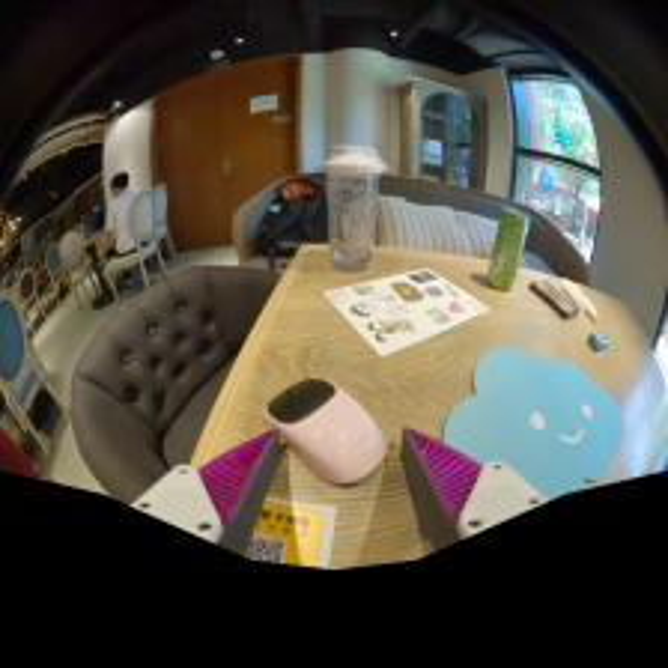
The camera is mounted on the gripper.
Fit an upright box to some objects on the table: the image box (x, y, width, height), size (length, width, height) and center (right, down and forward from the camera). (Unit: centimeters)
1. pink computer mouse: [265, 379, 123, 104]; [8.2, 5.3, 4.5]; [-0.6, 7.6, 18.1] cm

